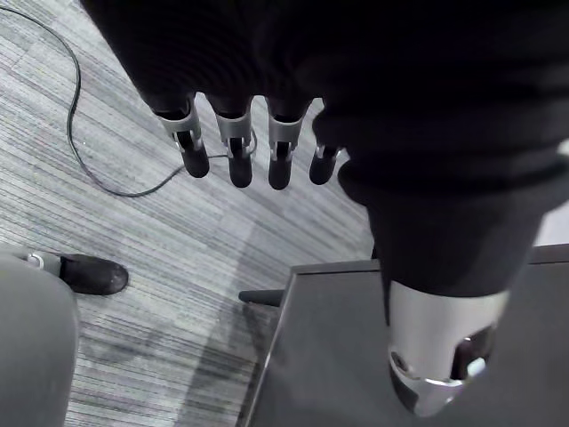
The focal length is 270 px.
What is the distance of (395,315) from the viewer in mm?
77

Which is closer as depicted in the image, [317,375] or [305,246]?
[317,375]

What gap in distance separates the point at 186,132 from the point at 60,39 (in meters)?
0.656

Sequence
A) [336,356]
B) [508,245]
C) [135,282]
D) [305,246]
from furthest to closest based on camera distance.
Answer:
[305,246] → [135,282] → [336,356] → [508,245]

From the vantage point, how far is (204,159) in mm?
161

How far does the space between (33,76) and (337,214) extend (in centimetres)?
78.2

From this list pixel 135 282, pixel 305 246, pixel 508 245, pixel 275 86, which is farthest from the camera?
pixel 305 246

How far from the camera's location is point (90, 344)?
19.52 inches

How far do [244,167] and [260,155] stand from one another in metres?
0.588

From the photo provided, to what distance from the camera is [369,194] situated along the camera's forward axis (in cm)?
6.1

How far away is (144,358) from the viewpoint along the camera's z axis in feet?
1.769

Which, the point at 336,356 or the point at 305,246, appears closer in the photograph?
the point at 336,356

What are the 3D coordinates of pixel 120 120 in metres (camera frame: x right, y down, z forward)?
(-0.362, -0.214, 0.570)

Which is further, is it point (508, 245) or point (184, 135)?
point (184, 135)

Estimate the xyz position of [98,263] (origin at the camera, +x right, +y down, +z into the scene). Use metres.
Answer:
(-0.366, 0.081, 0.509)

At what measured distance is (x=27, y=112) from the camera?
49.0 cm

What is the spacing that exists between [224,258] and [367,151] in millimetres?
632

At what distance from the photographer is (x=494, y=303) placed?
0.064m

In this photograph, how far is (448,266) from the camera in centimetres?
5.9

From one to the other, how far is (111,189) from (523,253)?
64.6 centimetres

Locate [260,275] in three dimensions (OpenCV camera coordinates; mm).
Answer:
(-78, 142, 701)

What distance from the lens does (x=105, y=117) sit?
0.557m

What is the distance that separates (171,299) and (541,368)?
0.592 m
